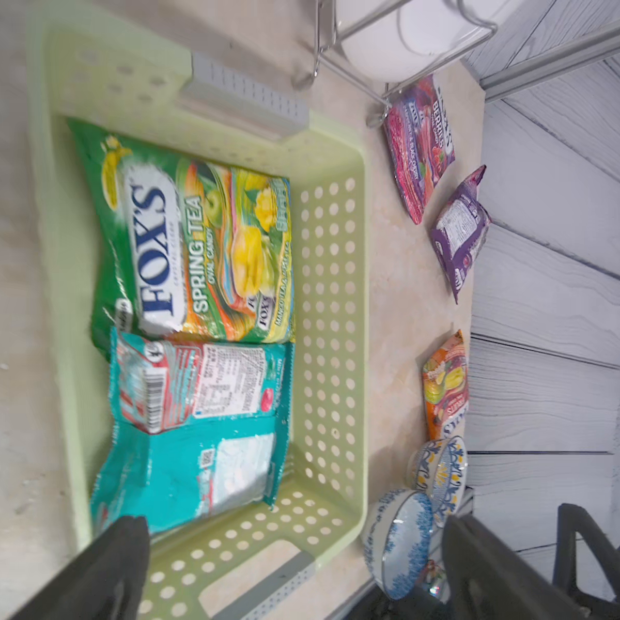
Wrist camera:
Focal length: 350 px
Tell me the end-effector-frame translation to the pale green basket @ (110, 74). Report lengths in inches. Leave out the unit. Use signs: + is right and down and forward.
[-3.0, -4.4, +4.6]
how far is the teal packet @ (175, 474) off the gripper centerline, left or right, in inches? Leave out the unit. Positive means right.
-2.9
How far must the end effector move forward until its tips are level with the teal packet @ (175, 474), in inches? Leave out the unit.
4.0
